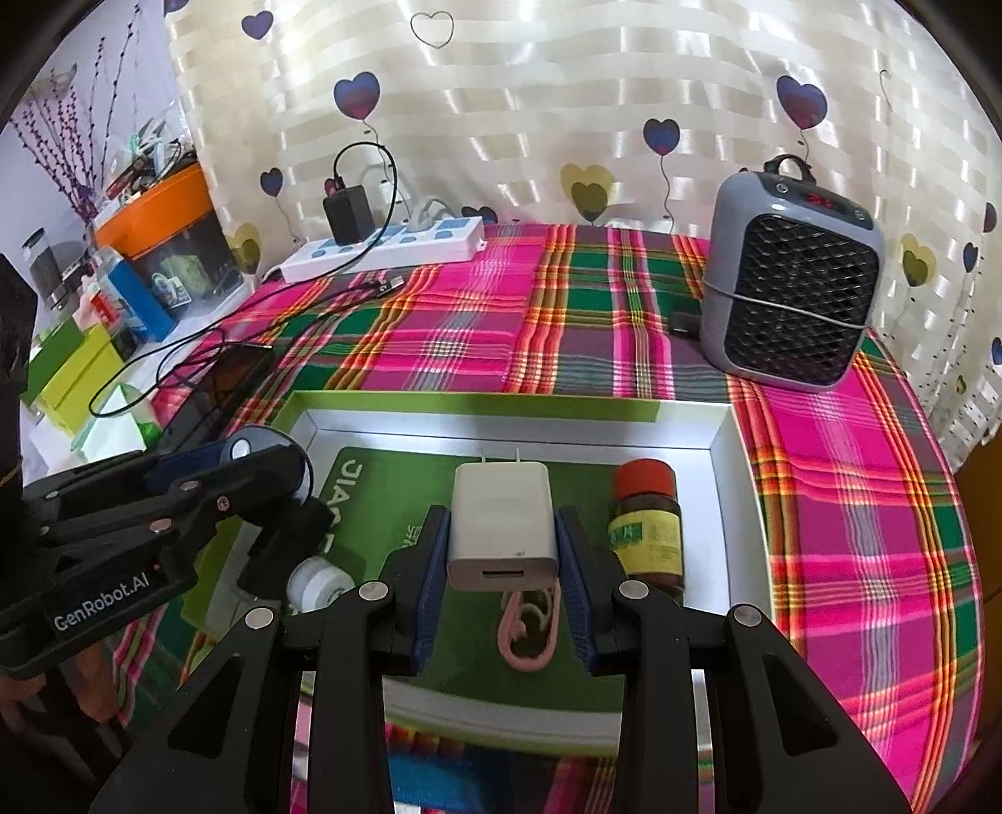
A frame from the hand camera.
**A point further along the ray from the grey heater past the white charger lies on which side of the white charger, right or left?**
left

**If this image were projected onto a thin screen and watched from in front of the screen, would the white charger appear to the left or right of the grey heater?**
left

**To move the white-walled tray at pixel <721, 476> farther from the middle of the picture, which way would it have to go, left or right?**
right

